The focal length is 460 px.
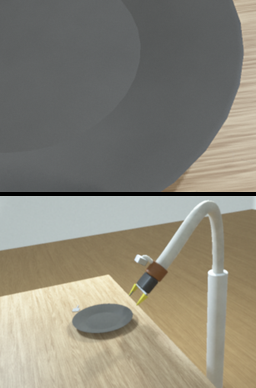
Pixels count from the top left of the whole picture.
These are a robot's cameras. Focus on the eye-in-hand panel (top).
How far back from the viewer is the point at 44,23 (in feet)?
0.83

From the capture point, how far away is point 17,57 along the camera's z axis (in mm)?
239

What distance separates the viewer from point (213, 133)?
0.654 feet

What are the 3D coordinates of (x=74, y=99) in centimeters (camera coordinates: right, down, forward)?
(-2.6, 0.1, 22.5)

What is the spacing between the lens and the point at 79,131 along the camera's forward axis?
214mm

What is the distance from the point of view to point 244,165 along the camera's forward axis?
0.21 metres

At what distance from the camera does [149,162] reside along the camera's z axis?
0.635ft

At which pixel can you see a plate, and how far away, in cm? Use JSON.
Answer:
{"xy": [17, 76], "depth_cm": 23.2}

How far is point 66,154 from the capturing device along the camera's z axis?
0.20 metres

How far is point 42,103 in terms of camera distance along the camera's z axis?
22.2 centimetres

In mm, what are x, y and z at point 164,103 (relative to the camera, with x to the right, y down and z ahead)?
(17, 4, 217)
